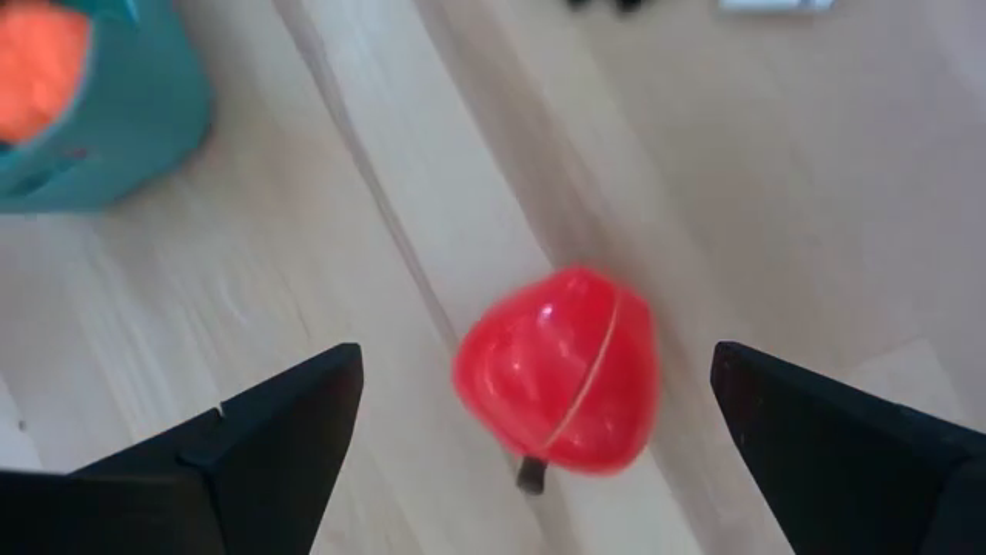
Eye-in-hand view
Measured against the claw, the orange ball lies left.
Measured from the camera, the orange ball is 165mm away.
